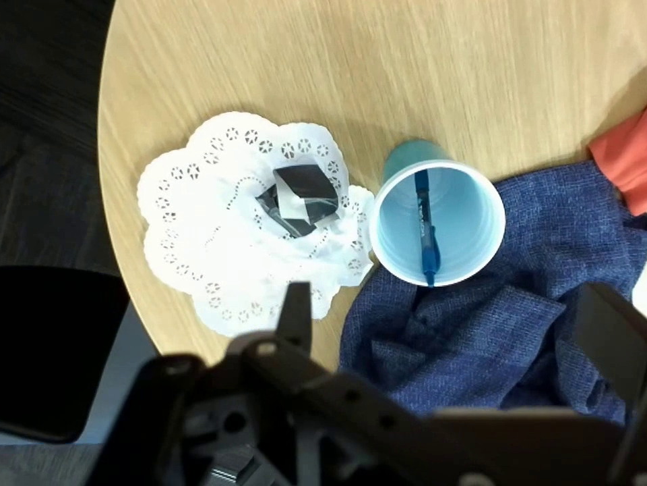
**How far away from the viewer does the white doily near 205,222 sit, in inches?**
18.2 inches.

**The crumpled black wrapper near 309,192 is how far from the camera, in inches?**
16.7 inches.

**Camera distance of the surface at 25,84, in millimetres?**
1153 millimetres.

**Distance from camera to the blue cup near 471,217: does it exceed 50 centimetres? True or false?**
False.

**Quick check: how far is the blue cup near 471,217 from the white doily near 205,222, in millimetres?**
238 millimetres.

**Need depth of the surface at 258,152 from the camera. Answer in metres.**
0.446 metres.

